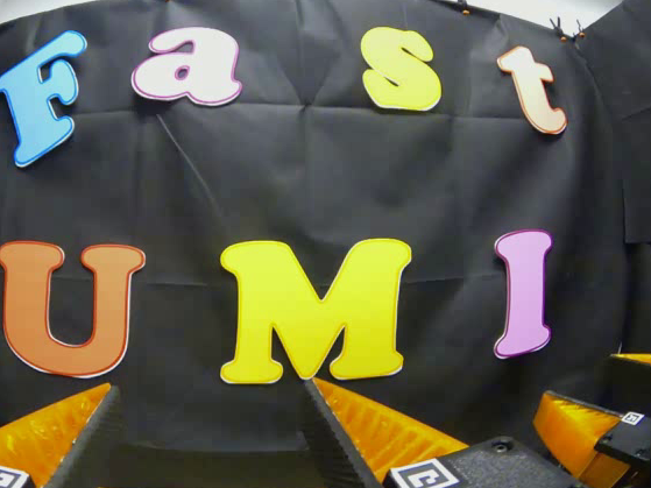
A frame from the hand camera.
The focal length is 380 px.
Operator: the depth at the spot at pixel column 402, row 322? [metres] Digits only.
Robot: 0.750
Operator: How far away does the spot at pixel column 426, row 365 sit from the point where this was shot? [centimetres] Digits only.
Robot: 73.7
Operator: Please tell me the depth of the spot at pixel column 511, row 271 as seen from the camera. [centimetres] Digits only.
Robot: 77.4
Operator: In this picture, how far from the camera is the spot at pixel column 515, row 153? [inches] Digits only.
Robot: 33.6
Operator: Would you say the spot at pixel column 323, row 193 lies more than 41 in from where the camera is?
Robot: no
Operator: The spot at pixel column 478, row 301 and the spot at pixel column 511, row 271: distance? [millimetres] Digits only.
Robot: 110
